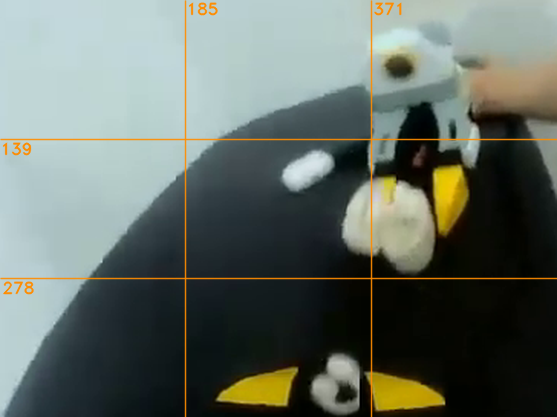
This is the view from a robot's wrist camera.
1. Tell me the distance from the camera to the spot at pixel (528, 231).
Approx. 0.160m.
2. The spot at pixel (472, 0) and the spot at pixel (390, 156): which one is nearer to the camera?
The spot at pixel (390, 156).
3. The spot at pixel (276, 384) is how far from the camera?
Approx. 0.095m.
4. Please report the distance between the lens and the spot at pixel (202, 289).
Approx. 0.300m.
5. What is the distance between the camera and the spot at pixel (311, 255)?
Approx. 0.259m.
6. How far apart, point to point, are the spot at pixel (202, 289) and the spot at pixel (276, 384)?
Approx. 0.219m.
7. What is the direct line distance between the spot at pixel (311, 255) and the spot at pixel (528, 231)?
Approx. 0.166m.
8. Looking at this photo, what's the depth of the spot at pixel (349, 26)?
Approx. 0.614m.
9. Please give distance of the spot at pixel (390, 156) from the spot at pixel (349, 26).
Approx. 0.520m.
